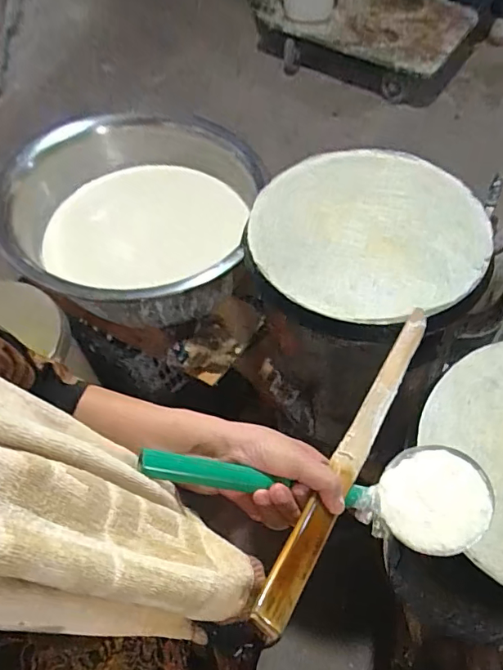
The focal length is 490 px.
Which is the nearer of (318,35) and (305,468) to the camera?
(305,468)

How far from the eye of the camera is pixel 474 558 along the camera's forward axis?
0.451 m

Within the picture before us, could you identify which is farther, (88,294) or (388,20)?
(388,20)

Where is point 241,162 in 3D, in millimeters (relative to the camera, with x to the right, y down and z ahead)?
(-2, -289, 1081)

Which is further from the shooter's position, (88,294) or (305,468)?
(88,294)

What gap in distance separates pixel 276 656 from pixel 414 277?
903 millimetres

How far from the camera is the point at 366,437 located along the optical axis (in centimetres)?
41.6

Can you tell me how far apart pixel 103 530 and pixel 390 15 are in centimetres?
245.6

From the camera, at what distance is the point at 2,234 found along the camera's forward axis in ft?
3.047

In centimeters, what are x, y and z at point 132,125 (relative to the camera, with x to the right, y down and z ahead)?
(-20.2, -34.7, 112.8)

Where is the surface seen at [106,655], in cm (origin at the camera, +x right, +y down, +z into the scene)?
(-7.7, 16.5, 22.7)

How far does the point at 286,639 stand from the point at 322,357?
71.1 centimetres

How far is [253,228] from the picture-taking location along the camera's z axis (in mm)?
842

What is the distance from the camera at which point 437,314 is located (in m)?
0.684

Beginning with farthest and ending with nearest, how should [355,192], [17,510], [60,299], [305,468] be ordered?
[60,299] > [355,192] > [305,468] > [17,510]

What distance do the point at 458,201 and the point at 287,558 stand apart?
65.1 centimetres

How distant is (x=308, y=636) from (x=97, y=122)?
1117mm

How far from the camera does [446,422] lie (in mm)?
561

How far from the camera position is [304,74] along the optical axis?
262.4 cm

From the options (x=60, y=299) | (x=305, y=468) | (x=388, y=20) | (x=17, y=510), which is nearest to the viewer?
(x=17, y=510)

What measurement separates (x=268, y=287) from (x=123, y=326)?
14.17 inches

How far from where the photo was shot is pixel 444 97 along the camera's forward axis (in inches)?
86.35

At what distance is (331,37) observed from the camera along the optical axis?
2.390 metres
